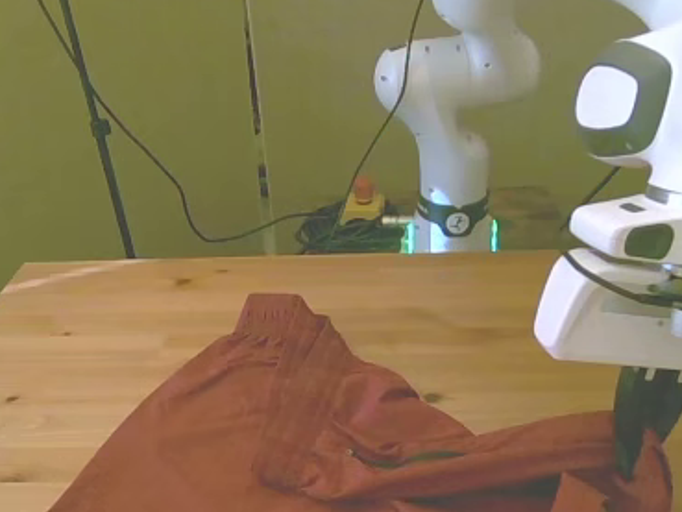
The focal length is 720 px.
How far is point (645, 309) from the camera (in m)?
0.494
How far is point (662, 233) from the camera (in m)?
0.457
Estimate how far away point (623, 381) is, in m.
0.536
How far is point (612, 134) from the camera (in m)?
0.510
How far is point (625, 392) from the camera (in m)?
0.534
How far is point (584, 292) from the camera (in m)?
0.475
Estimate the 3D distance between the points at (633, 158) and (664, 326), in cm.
12.5
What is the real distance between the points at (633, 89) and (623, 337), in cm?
17.0
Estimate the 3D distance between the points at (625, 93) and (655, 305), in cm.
14.9
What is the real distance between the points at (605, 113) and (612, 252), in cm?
11.8
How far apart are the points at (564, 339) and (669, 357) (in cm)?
8.2
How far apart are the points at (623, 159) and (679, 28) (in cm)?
9.5
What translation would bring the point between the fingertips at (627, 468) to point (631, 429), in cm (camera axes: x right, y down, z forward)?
-0.7, -3.4, -2.5
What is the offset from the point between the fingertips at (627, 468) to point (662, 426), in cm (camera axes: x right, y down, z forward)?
1.7, -3.7, -2.3
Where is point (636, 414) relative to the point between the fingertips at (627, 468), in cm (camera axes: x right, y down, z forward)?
-0.5, -4.6, -2.9
